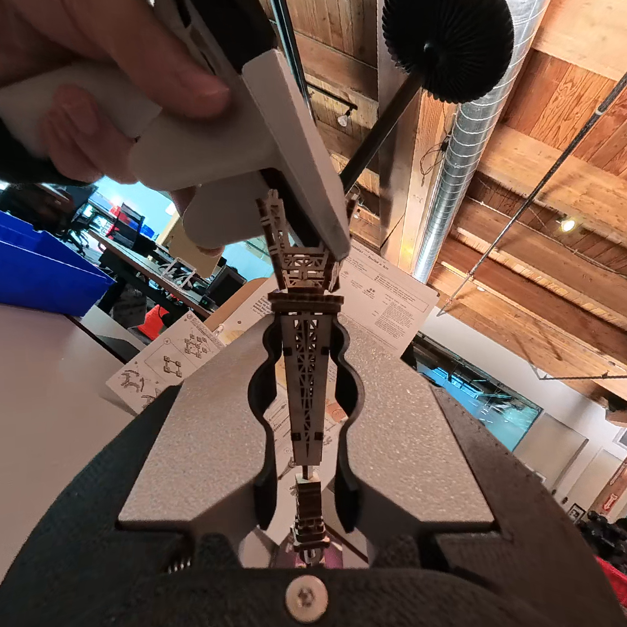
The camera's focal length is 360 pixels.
(1) Estimate depth: the spire near (305,382).
A: 0.02 meters B: 0.13 meters C: 0.07 meters D: 0.03 meters
Solution: B
(2) How far into the scene is the point at (592,81), counting from the camera?
A: 1.72 meters B: 2.66 meters
Solution: B
(3) The point at (2,575) — depth?
A: 0.10 meters B: 0.21 meters
Solution: B
(4) Guess how far the point at (600,254) is from the lens.
A: 11.24 meters B: 5.70 meters C: 4.06 meters D: 8.00 meters
Solution: C
(5) What is the distance between the camera and the point at (474,136)?
A: 5.55 meters B: 2.53 meters C: 1.16 meters
Solution: B
(6) Estimate the camera's range to the point at (118,213).
A: 0.46 meters B: 2.13 meters C: 4.58 meters D: 0.99 meters
Solution: C
(7) Which has the lower depth value, the point at (542,128) or the point at (142,269)?
A: the point at (542,128) B: the point at (142,269)
Solution: B
